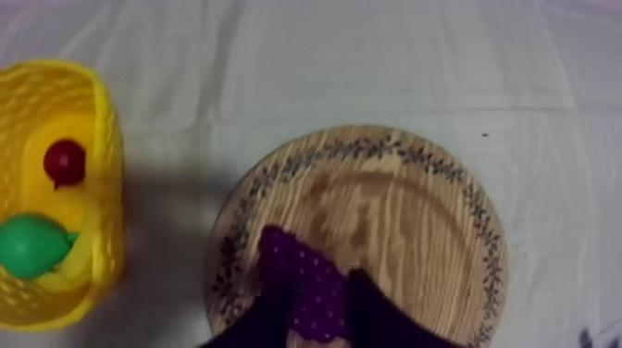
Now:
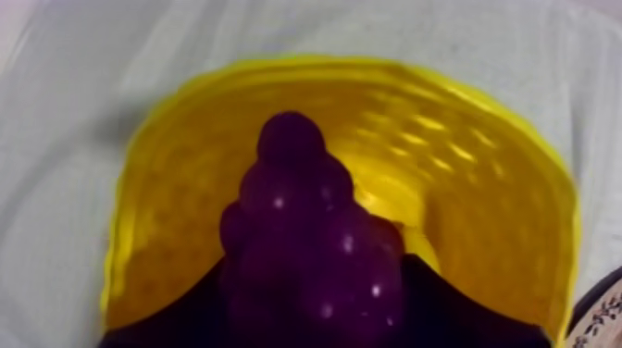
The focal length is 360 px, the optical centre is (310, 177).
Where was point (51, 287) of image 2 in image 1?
out of view
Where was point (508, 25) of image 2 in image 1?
[174, 15]
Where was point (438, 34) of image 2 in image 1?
[121, 41]
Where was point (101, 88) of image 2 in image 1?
out of view
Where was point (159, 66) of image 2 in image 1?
out of view
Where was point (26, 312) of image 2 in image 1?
out of view
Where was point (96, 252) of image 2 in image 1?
out of view
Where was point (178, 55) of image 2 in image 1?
out of view
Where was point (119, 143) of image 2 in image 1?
out of view
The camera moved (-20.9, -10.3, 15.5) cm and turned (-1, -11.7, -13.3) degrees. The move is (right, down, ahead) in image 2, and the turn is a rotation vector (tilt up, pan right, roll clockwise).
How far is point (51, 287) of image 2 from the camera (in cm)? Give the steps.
Match in image 1: out of view, so can't triangulate
Depth ≈ 23.5 cm
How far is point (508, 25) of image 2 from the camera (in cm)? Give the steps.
Match in image 1: (174, 15)
Lens distortion: too large to triangulate
Depth ≈ 25.6 cm
